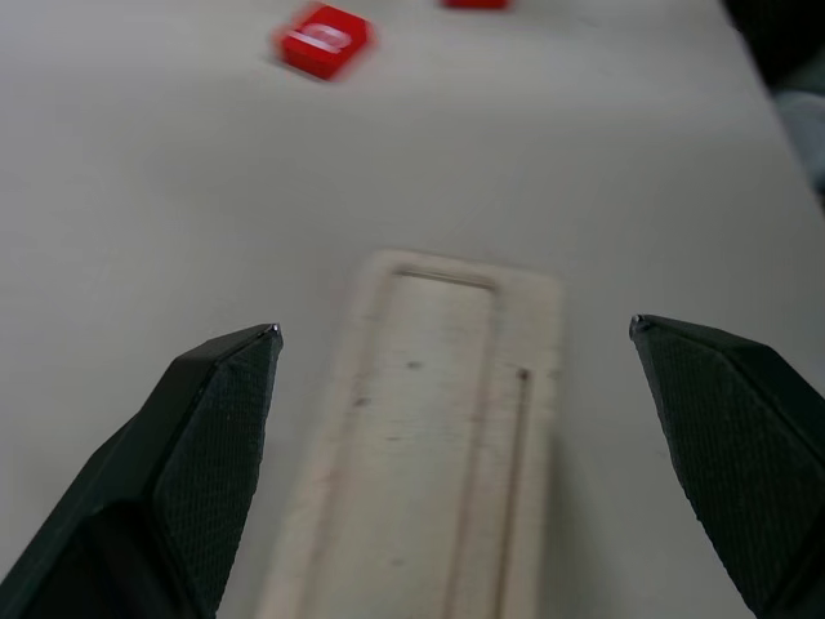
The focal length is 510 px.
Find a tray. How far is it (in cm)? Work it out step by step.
Position in the image: (437, 427)
Edge pixels: (315, 432), (551, 464)
Size in the image = √((551 − 315)² + (464 − 432)²) = 238 px
True size ≈ 6.1 cm
Depth = focal length × true size ÷ size in the image = 510 × 6.1 ÷ 238 = 13.1 cm
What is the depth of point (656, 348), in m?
0.09
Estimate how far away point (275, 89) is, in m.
0.20
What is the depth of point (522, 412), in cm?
13.5
